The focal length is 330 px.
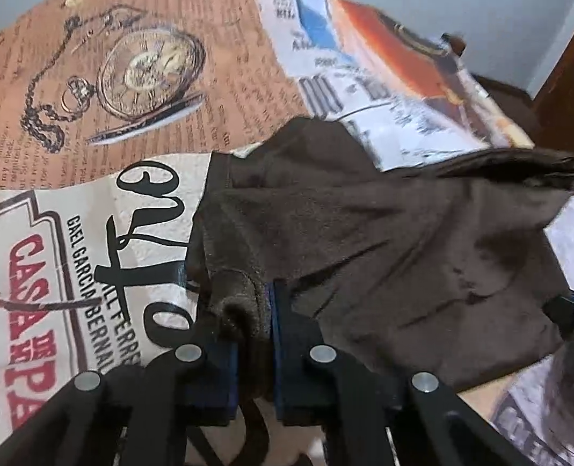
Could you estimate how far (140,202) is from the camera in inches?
9.00

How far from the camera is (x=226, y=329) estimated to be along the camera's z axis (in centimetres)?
8.7

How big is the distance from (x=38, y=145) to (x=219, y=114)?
0.190 meters

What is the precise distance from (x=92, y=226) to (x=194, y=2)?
348 millimetres

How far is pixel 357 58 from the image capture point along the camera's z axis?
0.399 meters

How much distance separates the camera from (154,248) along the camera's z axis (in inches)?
8.03

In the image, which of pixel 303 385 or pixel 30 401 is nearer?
pixel 303 385

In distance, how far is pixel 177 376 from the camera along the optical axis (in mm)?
71

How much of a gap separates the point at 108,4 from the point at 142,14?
0.200 ft

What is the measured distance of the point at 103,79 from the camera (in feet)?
0.982

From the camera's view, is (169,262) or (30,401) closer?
(30,401)

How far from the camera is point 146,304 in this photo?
182 mm

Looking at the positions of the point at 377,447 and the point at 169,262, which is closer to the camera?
the point at 377,447

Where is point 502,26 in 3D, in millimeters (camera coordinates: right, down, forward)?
(1186, -1047, 1223)

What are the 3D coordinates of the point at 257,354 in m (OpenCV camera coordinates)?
(-0.008, 0.036, 0.094)

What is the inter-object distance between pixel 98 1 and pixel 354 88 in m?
0.367

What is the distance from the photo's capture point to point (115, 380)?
6.9 centimetres

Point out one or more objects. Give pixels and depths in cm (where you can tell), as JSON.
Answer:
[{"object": "printed tablecloth", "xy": [52, 237], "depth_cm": 22.1}, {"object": "small dark brown garment", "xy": [390, 248]}]
